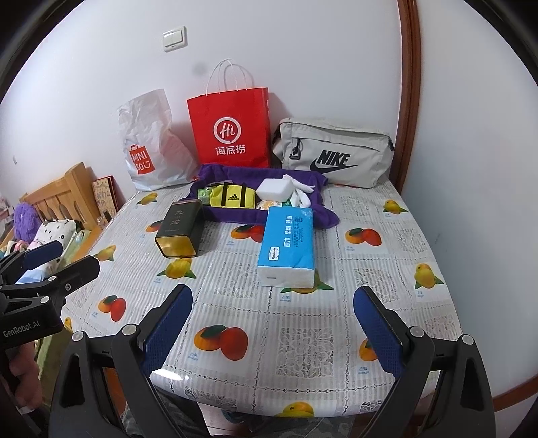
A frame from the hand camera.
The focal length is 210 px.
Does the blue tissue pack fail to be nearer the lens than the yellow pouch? No.
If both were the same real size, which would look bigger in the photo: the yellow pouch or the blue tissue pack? The blue tissue pack.
